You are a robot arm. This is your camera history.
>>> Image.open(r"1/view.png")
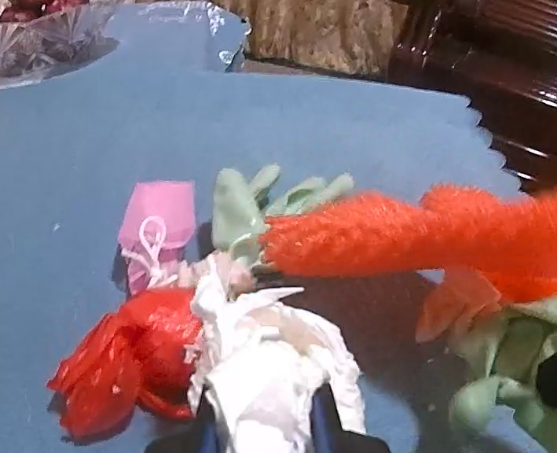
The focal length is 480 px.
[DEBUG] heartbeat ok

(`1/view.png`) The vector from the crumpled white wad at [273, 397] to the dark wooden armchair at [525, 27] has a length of 1.882 m.
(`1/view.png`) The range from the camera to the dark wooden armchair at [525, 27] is 1.536 m.
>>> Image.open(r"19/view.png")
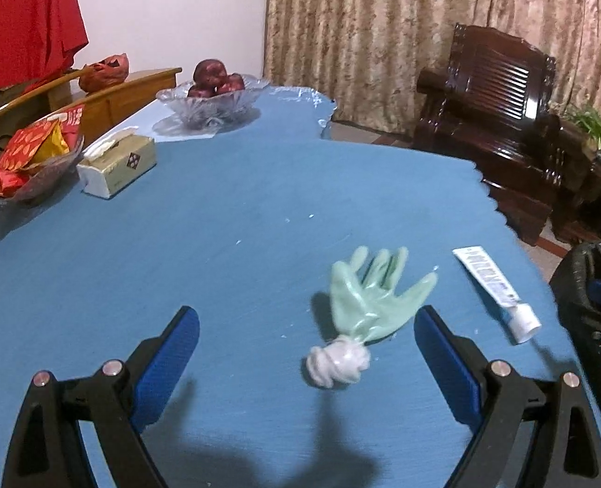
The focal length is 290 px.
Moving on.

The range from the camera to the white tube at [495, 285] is 0.249 m.
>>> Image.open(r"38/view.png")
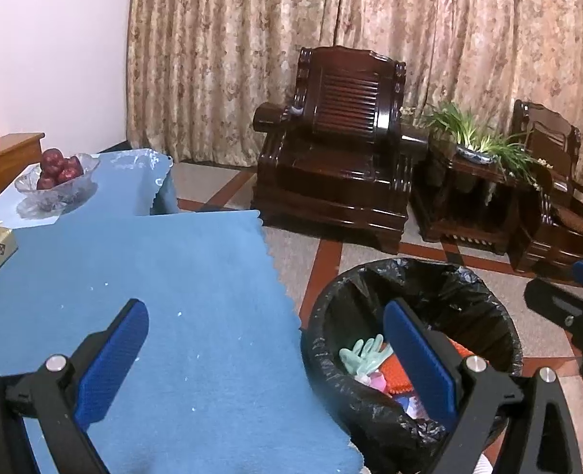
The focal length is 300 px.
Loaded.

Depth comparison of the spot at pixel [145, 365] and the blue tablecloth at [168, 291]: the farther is the blue tablecloth at [168, 291].
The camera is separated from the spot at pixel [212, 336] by 0.385 m.
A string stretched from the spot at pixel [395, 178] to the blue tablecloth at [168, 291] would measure 1.216 m.
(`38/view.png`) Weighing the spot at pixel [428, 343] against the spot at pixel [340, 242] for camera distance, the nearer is the spot at pixel [428, 343].
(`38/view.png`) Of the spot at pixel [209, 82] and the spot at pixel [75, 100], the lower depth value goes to the spot at pixel [75, 100].
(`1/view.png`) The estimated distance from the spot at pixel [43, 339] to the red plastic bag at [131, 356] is 0.074 m.
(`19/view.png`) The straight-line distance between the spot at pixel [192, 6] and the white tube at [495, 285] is 2.151 m.
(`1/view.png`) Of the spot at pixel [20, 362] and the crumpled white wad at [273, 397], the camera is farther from the spot at pixel [20, 362].
